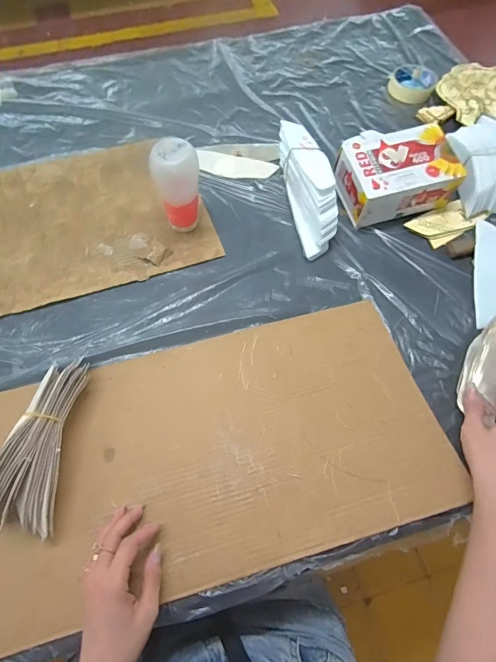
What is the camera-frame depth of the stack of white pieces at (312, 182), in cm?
58.4
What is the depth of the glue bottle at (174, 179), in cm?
55.0
